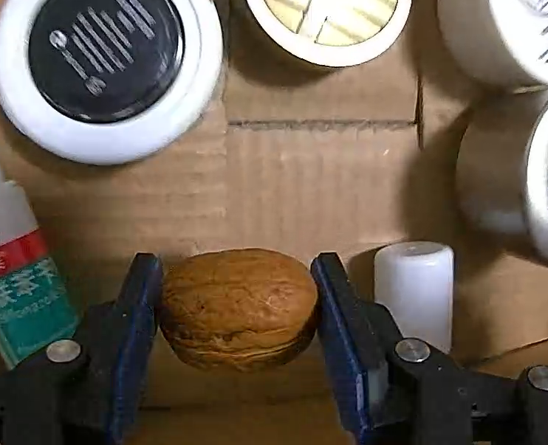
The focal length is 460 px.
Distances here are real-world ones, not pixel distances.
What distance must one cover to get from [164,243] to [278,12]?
0.09m

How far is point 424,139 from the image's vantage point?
0.18 metres

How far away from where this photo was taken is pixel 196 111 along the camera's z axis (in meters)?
0.14

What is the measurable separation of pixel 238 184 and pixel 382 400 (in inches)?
4.35

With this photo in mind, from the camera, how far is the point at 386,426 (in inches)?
2.81

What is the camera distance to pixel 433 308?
168mm

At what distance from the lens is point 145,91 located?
12.8 cm

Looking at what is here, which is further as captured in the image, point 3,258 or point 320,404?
point 320,404

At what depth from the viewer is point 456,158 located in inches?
7.46

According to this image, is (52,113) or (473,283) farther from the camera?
(473,283)

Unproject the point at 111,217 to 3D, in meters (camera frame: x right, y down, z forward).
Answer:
(-0.059, -0.001, 0.161)

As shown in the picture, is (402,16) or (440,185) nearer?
(402,16)

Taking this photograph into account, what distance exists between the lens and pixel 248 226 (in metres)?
0.17

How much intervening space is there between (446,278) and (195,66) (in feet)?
0.40

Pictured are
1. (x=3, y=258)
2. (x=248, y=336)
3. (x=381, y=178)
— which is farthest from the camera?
(x=381, y=178)

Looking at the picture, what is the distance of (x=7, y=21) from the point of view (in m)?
0.11

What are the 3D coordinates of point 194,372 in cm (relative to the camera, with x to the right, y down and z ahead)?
(-3.1, 6.3, 17.9)

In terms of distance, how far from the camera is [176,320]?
107 mm

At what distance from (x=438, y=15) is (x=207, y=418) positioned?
19.7 centimetres

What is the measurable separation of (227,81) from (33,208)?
88mm

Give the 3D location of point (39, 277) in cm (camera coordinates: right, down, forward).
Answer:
(-7.5, 2.0, 13.3)

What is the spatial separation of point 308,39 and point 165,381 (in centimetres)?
14.3

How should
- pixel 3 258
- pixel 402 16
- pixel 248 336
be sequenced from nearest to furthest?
1. pixel 248 336
2. pixel 3 258
3. pixel 402 16
